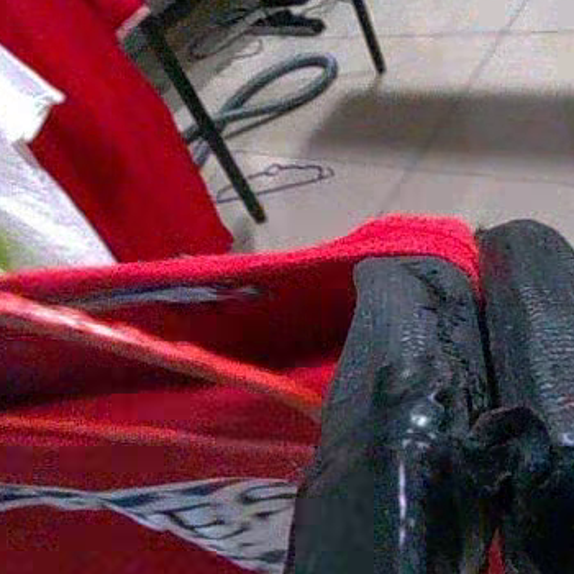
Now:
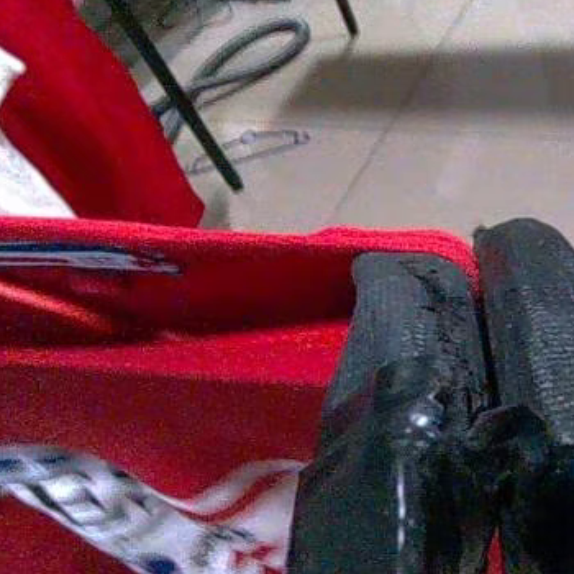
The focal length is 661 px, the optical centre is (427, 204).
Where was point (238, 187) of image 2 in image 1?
[262, 219]
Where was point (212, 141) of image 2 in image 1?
[237, 171]
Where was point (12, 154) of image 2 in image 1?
[44, 178]
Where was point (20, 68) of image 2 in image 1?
[60, 98]
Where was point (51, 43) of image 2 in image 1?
[92, 74]
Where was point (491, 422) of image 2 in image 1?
on the gripper
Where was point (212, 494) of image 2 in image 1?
out of view
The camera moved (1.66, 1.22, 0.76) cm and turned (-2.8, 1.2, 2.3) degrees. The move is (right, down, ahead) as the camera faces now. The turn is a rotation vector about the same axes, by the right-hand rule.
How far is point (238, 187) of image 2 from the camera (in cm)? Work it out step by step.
In image 1: (262, 219)
Lens distortion: small
With the camera's turn undone = (262, 219) rotated by (2.8, -1.2, -2.3) degrees = (247, 194)
Shift in x = 247 − 238 = 9 px, too small to triangulate
Depth ≈ 138.7 cm
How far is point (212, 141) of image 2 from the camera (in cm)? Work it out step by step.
In image 1: (237, 171)
Lens distortion: small
With the camera's turn undone = (237, 171) rotated by (2.8, -1.2, -2.3) degrees = (219, 146)
Shift in x = 219 − 212 = 7 px, too small to triangulate
Depth ≈ 131.4 cm
